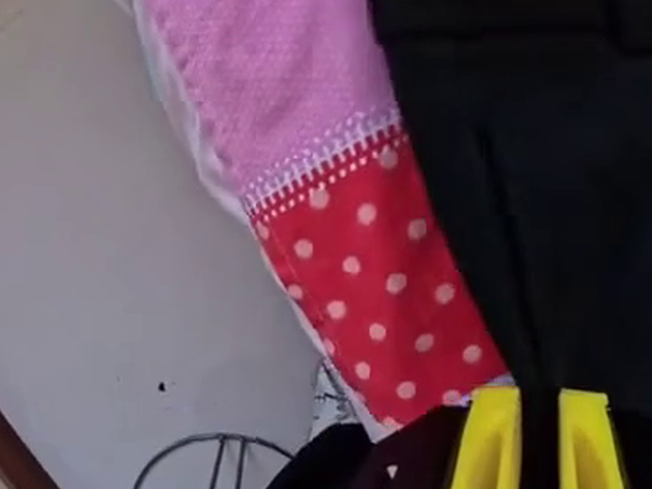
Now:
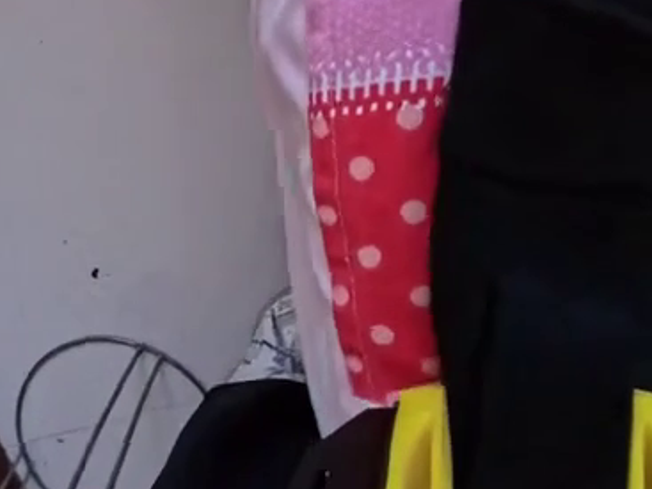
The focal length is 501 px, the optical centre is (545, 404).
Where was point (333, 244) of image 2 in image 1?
[309, 311]
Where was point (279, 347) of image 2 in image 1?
[337, 394]
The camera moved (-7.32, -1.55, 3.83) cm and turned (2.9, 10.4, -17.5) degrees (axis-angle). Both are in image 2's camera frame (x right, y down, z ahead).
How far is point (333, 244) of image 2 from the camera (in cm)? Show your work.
Match in image 1: (309, 311)
Lens distortion: too large to triangulate
Depth ~ 22.6 cm
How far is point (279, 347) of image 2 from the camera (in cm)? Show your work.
Match in image 1: (337, 394)
Lens distortion: too large to triangulate
Depth ~ 97.5 cm
